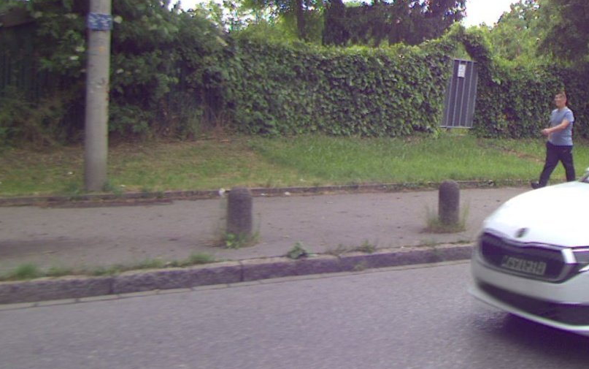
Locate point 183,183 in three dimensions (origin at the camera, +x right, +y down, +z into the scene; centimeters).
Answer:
(-155, -4, 1089)

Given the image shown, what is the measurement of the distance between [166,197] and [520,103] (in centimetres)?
1182

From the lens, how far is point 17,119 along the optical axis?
40.8 ft

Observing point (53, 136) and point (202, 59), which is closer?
point (53, 136)

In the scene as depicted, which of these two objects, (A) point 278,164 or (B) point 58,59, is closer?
(B) point 58,59

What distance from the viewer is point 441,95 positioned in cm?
1779

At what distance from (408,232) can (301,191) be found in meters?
3.11

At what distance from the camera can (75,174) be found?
1161 cm

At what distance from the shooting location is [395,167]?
12631mm

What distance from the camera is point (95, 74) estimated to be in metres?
10.1

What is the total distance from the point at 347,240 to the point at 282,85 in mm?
8629

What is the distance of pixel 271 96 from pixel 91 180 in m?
5.61

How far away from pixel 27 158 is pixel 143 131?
2.16 meters

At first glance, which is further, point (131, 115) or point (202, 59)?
point (202, 59)

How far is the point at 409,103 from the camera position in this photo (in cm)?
1683

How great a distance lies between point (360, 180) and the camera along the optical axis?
38.1 feet

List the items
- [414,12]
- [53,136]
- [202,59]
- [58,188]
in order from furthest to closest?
[414,12], [202,59], [53,136], [58,188]

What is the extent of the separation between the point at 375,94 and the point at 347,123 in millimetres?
970

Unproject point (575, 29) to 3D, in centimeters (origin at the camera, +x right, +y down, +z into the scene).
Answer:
(801, -423, 1936)

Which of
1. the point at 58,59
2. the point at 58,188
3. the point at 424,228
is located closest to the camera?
the point at 424,228

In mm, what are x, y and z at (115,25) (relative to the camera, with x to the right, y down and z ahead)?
(-2821, -2477, 12042)

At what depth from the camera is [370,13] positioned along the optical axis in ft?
109

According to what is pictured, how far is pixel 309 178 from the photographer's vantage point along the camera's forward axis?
11570 millimetres
